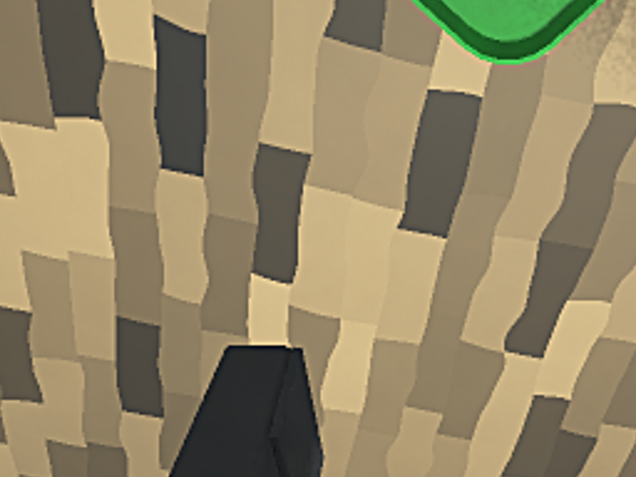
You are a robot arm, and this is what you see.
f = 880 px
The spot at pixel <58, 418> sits 664 millimeters from the camera.
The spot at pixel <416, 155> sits 474 millimeters from the camera.
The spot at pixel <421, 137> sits 467 millimeters from the camera.
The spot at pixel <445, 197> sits 487 millimeters from the camera.
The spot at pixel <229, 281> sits 555 millimeters from the camera.
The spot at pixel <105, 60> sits 477 millimeters from the camera.
